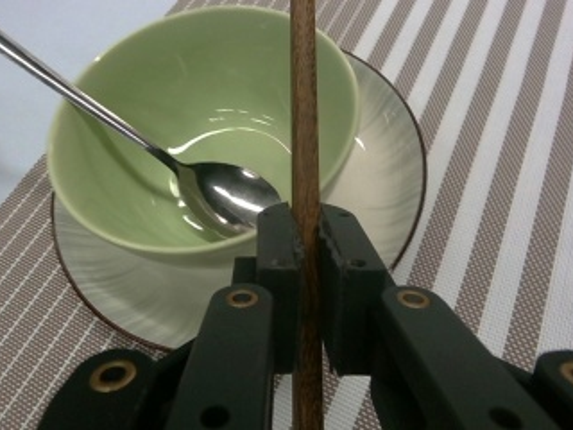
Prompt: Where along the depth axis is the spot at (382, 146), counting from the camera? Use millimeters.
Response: The depth is 201 mm.

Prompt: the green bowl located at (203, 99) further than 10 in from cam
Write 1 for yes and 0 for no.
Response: 0

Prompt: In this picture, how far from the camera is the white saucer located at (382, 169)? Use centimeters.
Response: Roughly 19.7 cm.

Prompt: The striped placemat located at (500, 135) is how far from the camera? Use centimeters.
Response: 21.9 cm or so.

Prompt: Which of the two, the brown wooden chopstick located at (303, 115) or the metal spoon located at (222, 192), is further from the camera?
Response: The farther one is the metal spoon.

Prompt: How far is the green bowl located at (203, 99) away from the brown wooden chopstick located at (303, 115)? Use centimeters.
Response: roughly 12.2 cm

